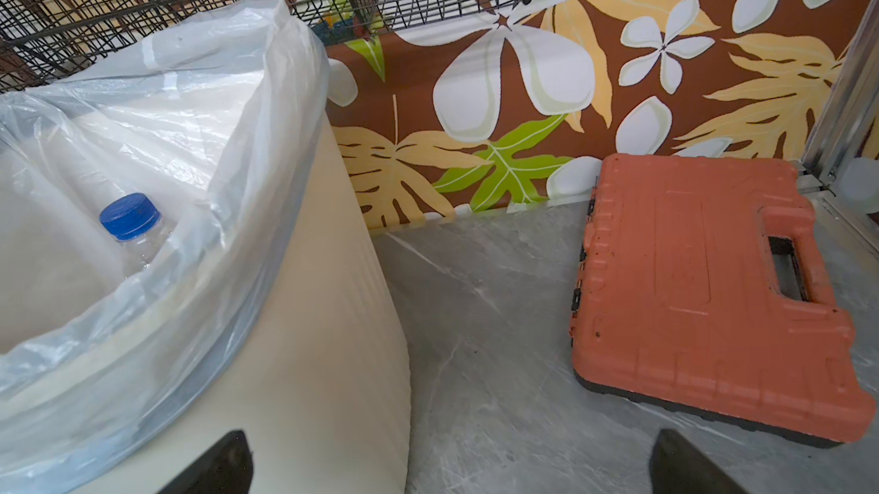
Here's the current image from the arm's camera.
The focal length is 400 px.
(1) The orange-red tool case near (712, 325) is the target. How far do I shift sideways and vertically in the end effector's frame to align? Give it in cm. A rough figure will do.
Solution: Right: 21 centimeters, down: 12 centimeters
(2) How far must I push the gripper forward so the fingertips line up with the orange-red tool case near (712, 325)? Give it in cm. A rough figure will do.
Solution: 19 centimeters
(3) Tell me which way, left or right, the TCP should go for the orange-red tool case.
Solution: Right
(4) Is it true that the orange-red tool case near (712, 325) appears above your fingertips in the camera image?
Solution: Yes
